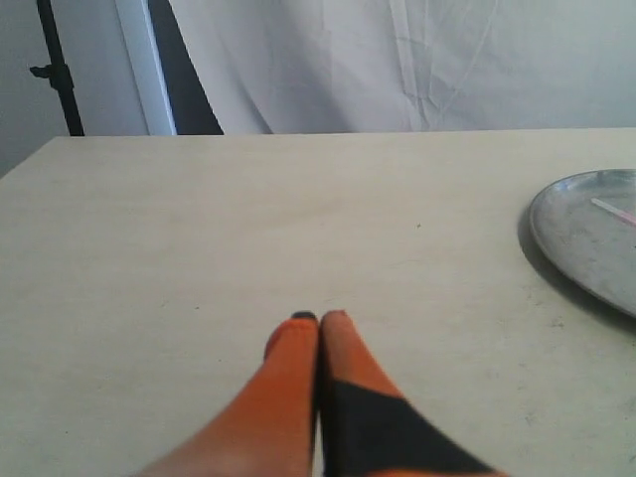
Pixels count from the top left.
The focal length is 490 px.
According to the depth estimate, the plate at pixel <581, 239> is seventeen inches from the camera.
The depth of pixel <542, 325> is fourteen inches.
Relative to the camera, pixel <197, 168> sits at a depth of twenty-three inches.
